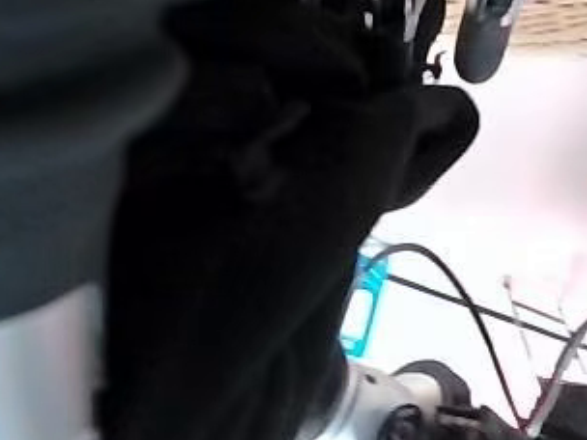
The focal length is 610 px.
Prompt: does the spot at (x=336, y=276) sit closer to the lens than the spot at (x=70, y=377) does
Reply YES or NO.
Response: NO

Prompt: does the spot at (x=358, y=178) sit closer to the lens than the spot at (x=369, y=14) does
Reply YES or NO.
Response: YES

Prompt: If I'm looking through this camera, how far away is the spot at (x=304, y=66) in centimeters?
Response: Its depth is about 13.7 centimeters.

